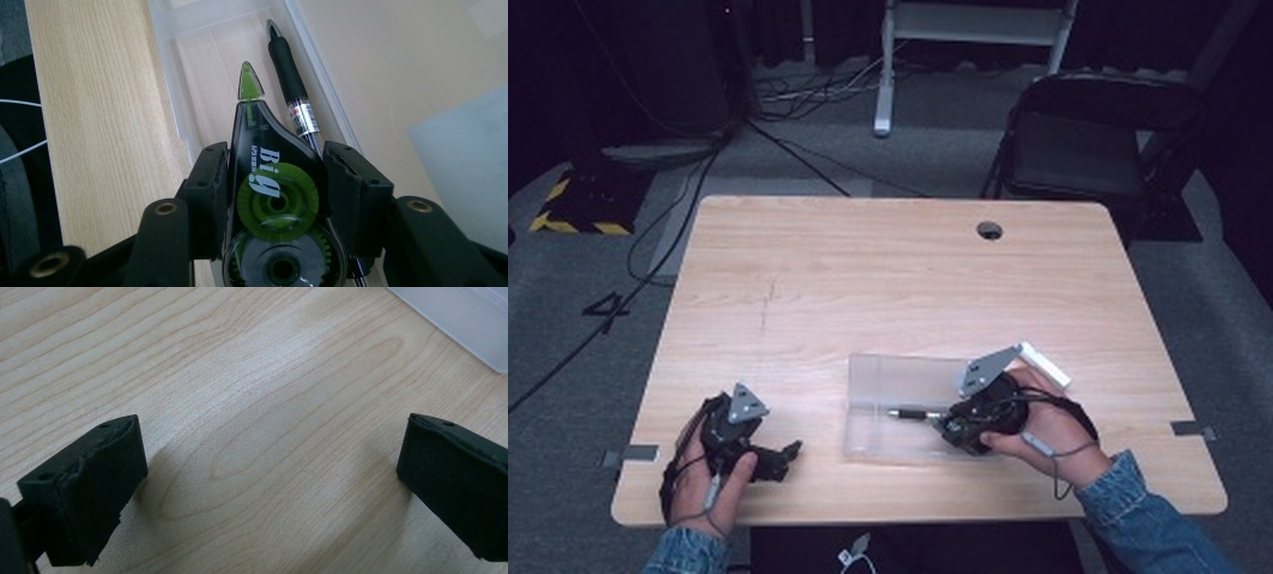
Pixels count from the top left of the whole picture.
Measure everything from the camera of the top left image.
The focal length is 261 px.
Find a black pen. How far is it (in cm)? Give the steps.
Location: (294, 90)
Opposite edges: (282, 91), (302, 84)
Size in the image = sqrt((302 - 282)^2 + (91 - 84)^2) = 21 px
Real size: about 1.1 cm
Depth = focal length * real size / size in the image = 261 * 1.1 / 21 = 13.7 cm
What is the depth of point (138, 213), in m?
0.132
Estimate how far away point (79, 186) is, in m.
0.138
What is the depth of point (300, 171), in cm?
8.7
